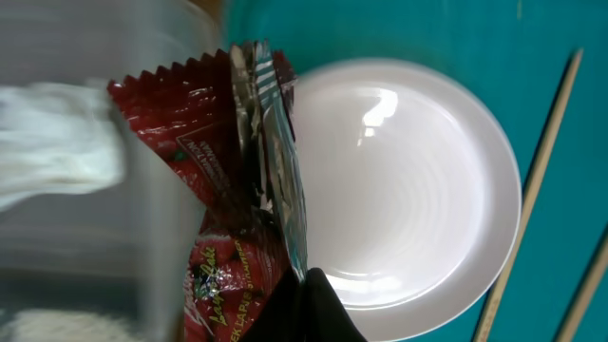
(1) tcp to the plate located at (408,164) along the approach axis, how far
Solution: approx. 11.5 centimeters
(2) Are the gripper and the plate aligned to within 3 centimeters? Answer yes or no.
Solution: no
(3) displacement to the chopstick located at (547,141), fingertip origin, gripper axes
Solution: right 15.9 centimeters, then up 0.3 centimeters, then forward 11.8 centimeters
